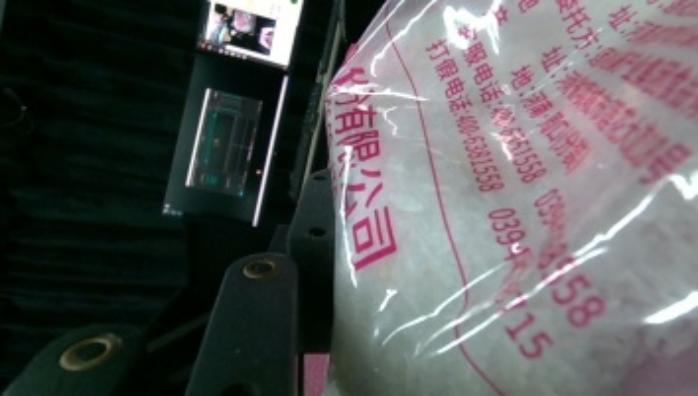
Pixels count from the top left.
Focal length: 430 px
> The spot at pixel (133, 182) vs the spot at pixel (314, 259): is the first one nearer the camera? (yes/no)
No.
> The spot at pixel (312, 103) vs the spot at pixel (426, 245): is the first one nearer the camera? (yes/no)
No.
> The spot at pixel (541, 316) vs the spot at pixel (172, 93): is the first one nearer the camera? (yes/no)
Yes.
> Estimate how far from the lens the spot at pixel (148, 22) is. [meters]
Somewhere near 1.91m.
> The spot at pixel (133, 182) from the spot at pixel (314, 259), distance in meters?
Best guess: 2.07m.
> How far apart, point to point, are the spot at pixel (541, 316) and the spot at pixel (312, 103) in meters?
Close to 1.57m.
